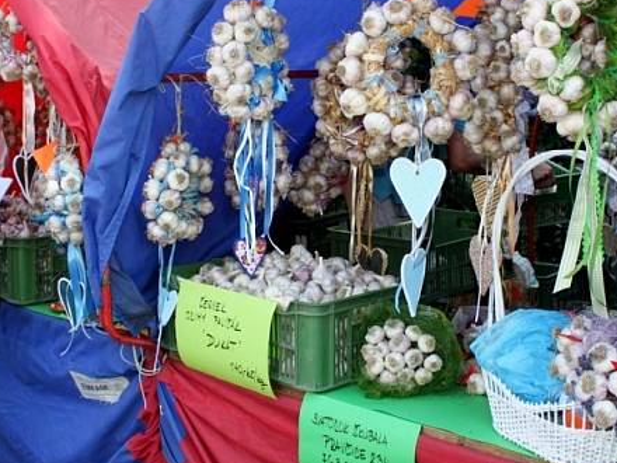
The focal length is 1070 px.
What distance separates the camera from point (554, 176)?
4.61 meters

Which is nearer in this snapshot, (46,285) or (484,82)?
(484,82)

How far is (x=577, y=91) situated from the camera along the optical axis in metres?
2.47

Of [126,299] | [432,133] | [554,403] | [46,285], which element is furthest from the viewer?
[46,285]

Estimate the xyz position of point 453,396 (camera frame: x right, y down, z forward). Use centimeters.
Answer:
(41, 46, 302)

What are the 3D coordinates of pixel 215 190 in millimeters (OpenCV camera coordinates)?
(-354, -157, 4035)

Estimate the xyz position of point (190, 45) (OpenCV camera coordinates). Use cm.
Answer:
(-42, -66, 375)

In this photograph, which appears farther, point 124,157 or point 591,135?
point 124,157

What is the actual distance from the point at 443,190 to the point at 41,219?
5.95 ft

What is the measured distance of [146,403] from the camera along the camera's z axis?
3.64 metres

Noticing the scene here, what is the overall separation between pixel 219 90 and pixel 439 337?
0.99 m

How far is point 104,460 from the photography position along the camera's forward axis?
12.6 feet

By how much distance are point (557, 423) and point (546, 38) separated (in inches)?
34.8

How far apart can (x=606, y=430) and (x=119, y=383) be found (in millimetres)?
1894

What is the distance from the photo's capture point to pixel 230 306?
3224mm

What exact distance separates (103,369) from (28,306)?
0.61 m

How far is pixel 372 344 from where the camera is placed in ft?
9.97

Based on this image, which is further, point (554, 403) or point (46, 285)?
point (46, 285)

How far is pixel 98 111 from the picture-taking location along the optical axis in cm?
355

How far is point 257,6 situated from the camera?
3237 mm

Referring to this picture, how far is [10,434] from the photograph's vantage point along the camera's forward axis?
4.21 meters

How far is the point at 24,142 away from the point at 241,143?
116 centimetres

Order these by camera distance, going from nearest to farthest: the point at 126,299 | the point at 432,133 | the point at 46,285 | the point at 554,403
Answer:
the point at 554,403, the point at 432,133, the point at 126,299, the point at 46,285
